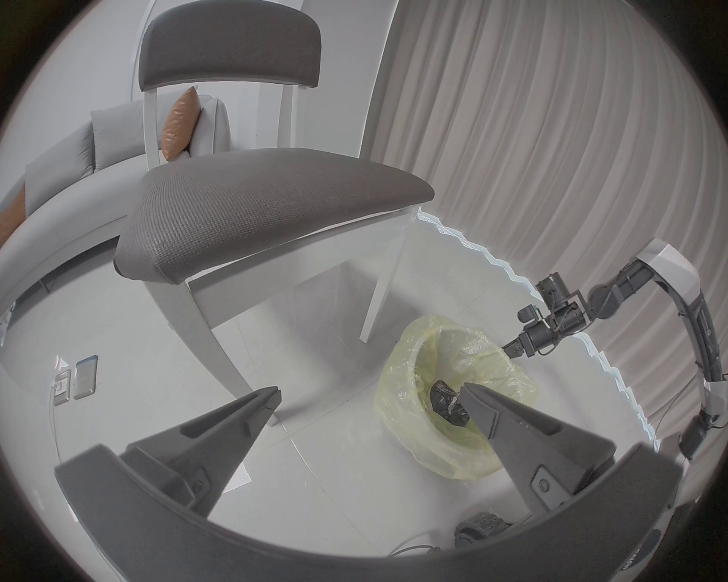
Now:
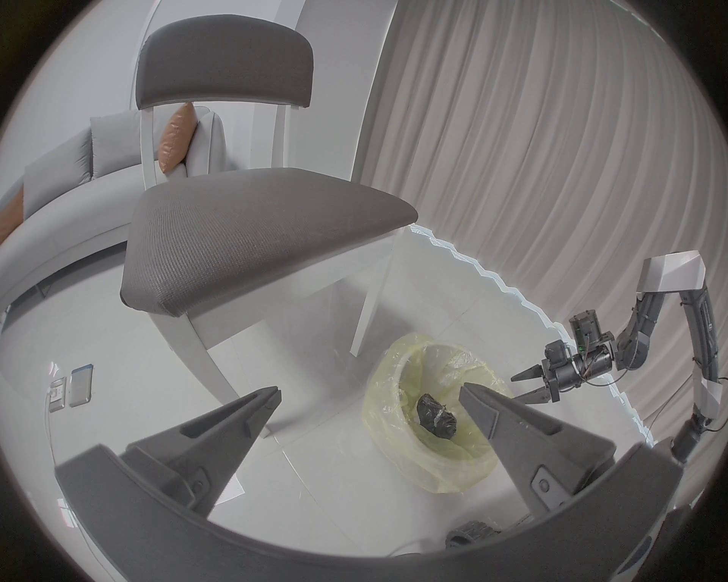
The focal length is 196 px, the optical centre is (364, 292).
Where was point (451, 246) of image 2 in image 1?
[460, 234]
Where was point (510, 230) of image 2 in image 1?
[520, 218]
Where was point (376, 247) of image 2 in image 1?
[391, 224]
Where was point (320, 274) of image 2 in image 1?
[335, 249]
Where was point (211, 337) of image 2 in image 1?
[216, 314]
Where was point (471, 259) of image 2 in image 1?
[481, 247]
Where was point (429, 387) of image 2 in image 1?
[443, 373]
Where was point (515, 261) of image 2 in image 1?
[525, 250]
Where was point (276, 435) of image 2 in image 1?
[284, 423]
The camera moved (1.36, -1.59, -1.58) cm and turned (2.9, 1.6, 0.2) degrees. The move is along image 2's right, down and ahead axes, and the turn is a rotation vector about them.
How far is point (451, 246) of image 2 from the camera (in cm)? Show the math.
In image 1: (460, 234)
Lens distortion: too large to triangulate
Depth ≈ 146.0 cm
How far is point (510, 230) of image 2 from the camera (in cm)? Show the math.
In image 1: (520, 218)
Lens distortion: too large to triangulate
Depth ≈ 106.8 cm
